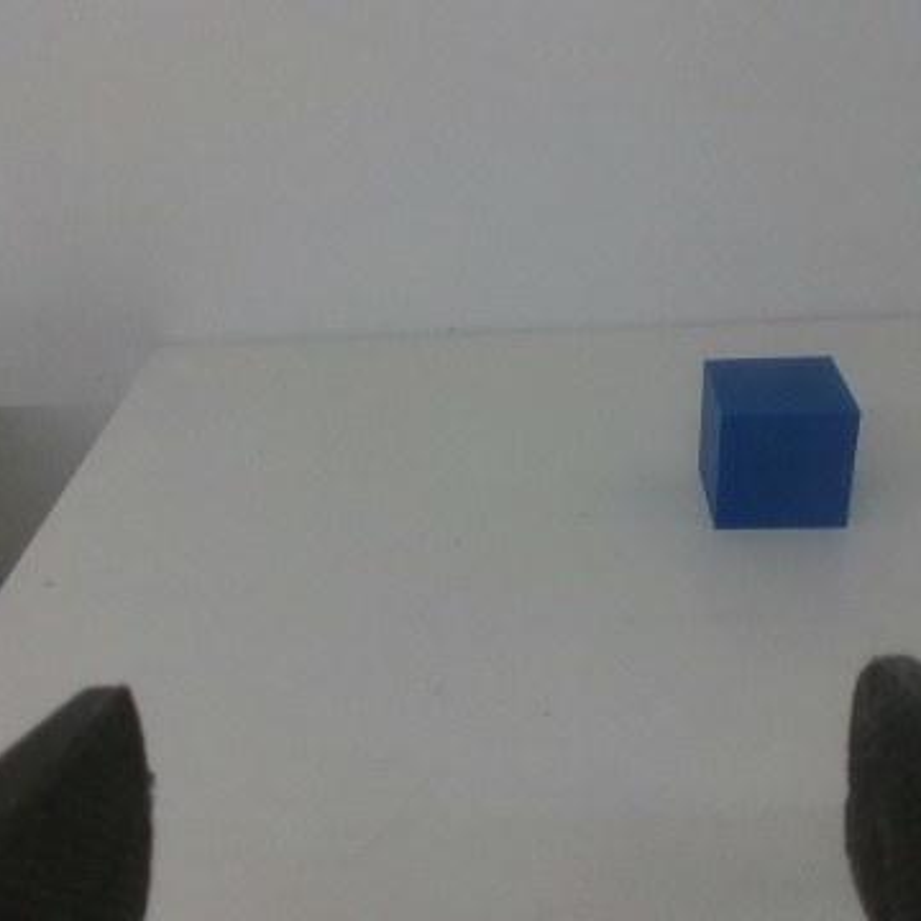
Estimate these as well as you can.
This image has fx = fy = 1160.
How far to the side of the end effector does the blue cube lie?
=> 11.4cm right.
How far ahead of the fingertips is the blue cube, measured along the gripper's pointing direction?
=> 31.7cm.
